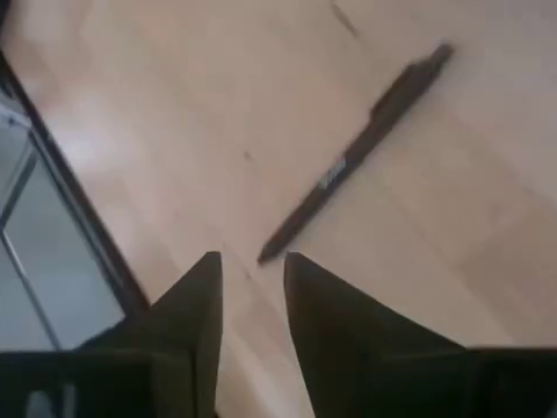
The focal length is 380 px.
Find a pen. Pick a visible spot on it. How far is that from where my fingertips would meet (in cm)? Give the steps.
Where the fingertips would meet: pixel (260, 271), depth ~ 10.9 cm
Pen: pixel (355, 151), depth ~ 19.0 cm
Forward = object depth - fingertip depth = 19.0 - 10.9 = 8.1 cm
Right of the fingertips ~ 5.7 cm
Down from the fingertips ~ -4.7 cm
Straight-line distance = sqrt(forward**2 + right**2 + down**2) = sqrt(8.1**2 + 5.7**2 + (-4.7)**2) = 11.0 cm
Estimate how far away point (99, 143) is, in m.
0.306
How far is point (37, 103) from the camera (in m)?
0.353
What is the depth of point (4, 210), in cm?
41.4
